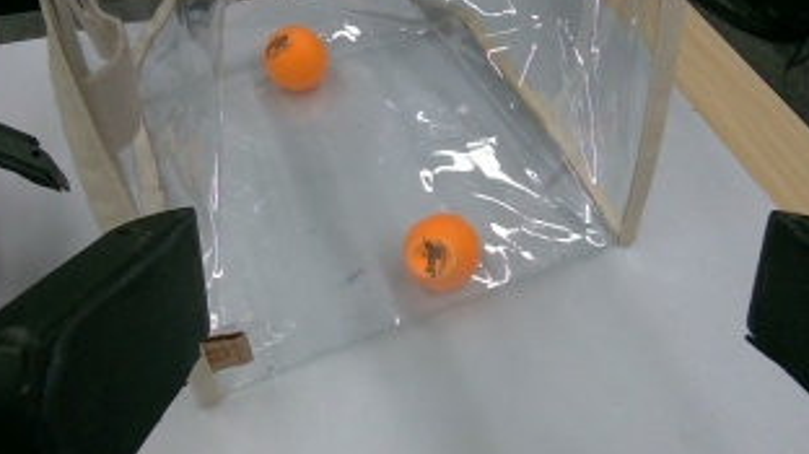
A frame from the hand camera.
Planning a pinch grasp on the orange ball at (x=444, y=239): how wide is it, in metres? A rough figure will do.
0.04
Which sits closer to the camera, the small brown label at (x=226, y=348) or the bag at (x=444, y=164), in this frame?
small brown label
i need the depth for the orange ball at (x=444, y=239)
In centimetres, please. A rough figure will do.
28
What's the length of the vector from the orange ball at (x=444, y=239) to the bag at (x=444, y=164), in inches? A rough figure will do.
3
